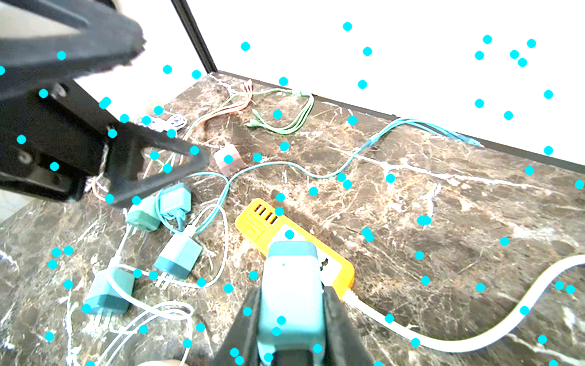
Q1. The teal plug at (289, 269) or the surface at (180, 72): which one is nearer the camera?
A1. The teal plug at (289, 269).

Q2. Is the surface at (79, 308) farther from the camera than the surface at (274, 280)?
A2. Yes.

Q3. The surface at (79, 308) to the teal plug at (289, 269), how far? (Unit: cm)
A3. 37.6 cm.

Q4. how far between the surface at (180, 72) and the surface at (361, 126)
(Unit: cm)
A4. 60.0 cm.

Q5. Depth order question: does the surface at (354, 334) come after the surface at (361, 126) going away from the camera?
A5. No.

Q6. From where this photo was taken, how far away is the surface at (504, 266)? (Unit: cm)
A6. 21.2 cm.

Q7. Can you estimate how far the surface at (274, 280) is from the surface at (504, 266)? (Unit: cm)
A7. 26.3 cm.

